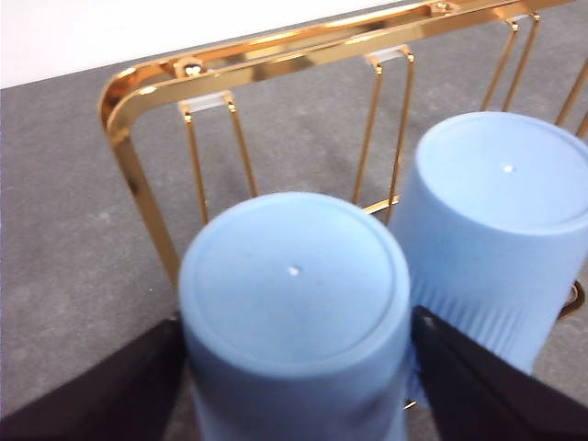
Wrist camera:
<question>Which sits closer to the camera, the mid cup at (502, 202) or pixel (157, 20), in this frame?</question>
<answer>mid cup at (502, 202)</answer>
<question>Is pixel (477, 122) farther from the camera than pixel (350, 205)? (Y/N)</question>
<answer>Y</answer>
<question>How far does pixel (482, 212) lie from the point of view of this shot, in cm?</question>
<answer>11.4</answer>
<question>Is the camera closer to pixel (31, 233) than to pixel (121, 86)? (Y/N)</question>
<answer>N</answer>
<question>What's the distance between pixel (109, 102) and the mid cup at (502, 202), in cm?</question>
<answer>11.4</answer>
